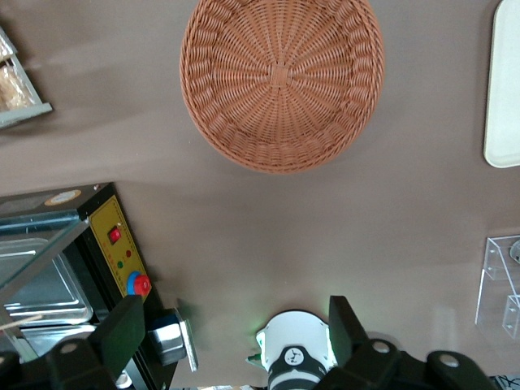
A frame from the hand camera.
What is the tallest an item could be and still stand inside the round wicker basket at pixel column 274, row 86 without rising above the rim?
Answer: about 4.6 cm
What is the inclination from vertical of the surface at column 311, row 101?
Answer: about 88°
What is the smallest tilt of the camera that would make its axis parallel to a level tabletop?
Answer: about 64°
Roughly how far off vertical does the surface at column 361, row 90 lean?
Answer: about 31°
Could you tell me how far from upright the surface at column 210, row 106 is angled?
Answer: about 37°
